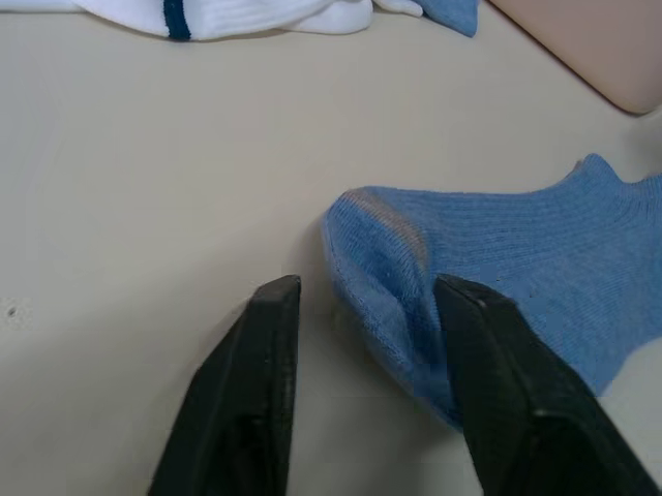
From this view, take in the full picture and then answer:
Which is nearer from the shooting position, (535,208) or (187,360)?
(187,360)

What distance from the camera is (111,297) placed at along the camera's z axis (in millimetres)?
91

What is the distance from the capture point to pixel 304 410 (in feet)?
0.294

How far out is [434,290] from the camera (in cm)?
9.3

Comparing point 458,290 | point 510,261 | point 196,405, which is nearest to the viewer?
point 196,405

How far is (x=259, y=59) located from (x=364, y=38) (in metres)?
0.067

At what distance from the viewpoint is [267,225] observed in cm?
11.7

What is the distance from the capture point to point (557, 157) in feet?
0.682

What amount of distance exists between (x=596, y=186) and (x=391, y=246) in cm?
13.9

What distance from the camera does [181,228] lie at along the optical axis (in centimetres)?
10.6

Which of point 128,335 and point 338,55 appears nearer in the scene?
point 128,335

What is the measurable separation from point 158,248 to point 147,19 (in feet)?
0.283

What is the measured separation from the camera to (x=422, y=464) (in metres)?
0.089

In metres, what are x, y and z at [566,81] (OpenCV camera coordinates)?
(0.166, -0.119, 0.286)

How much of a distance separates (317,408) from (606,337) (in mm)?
97

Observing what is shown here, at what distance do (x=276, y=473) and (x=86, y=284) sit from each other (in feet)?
0.196

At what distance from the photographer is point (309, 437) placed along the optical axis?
0.085 m

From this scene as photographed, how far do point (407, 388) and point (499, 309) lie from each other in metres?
0.028

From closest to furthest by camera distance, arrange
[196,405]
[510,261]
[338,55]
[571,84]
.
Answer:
[196,405] < [510,261] < [338,55] < [571,84]

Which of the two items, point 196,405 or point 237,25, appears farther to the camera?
point 237,25

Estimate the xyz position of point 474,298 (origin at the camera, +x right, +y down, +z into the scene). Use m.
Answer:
(0.027, 0.009, 0.078)

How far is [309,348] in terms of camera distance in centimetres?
10.2

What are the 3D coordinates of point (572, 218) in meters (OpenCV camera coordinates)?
(0.096, -0.012, 0.162)
